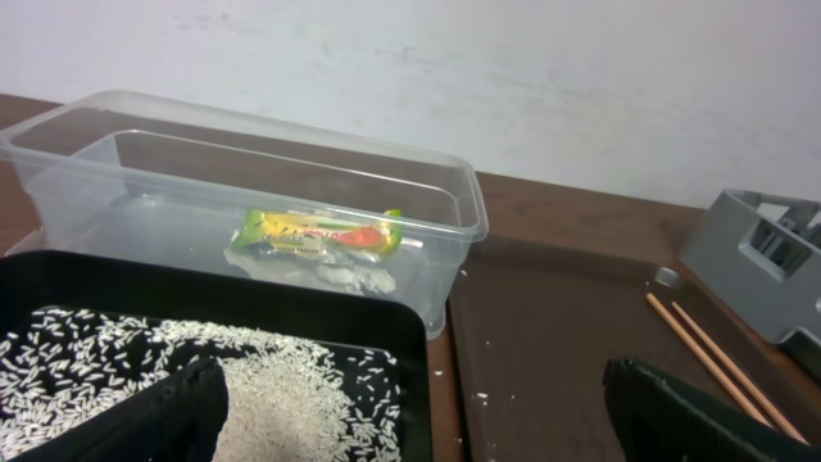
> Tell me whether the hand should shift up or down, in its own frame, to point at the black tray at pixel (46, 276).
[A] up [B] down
[B] down
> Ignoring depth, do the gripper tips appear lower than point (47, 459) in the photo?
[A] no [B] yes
[A] no
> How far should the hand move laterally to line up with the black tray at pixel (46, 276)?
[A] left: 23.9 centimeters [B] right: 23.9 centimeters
[A] left: 23.9 centimeters
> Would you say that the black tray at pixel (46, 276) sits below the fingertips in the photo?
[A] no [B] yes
[A] no
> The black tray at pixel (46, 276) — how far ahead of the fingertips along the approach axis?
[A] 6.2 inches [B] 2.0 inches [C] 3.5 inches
[A] 6.2 inches
